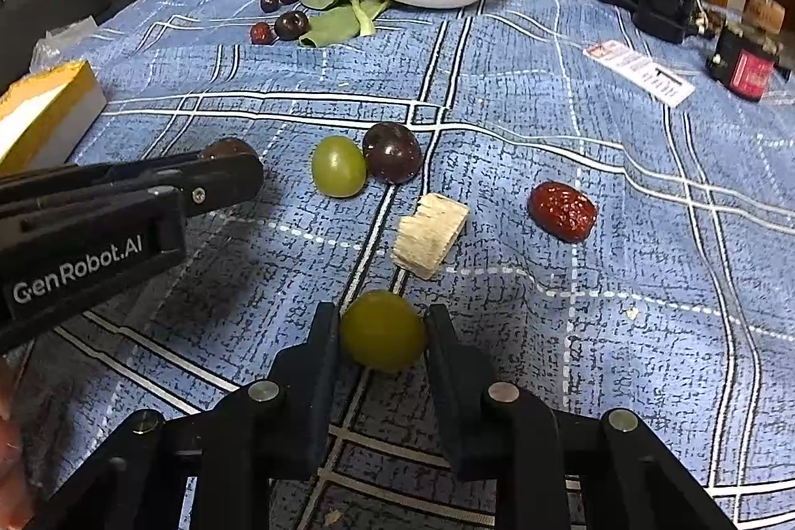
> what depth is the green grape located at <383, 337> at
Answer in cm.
The depth is 10.9cm.
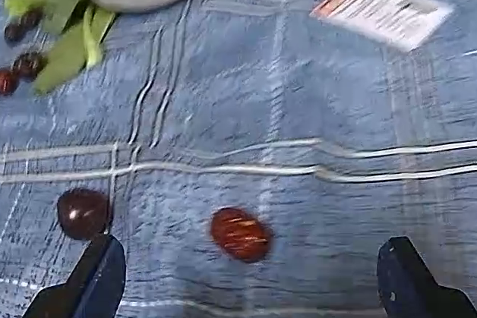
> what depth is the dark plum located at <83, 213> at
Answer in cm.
The depth is 21.5cm.
